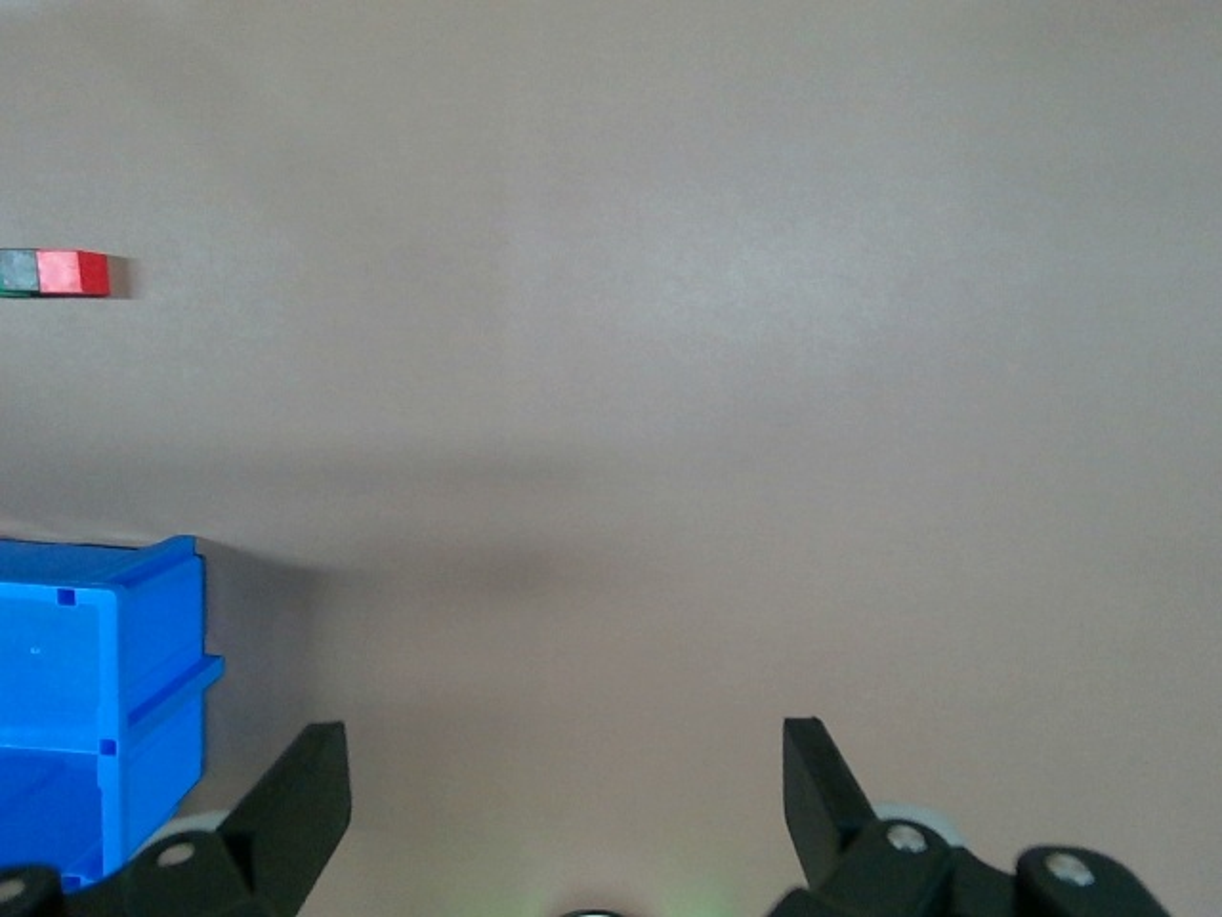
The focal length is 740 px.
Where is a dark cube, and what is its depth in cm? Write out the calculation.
Location: (18, 274)
Edge pixels: (20, 249), (20, 297)
Span in the image = 297 - 249 = 48 px
Actual span ≈ 3.9 cm
Depth = focal length * actual span / span in the image = 740 * 3.9 / 48 = 60.1 cm
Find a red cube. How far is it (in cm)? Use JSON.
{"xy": [79, 274], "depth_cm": 61.9}
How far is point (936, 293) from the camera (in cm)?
63.9
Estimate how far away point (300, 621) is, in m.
0.698
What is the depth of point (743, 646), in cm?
69.0
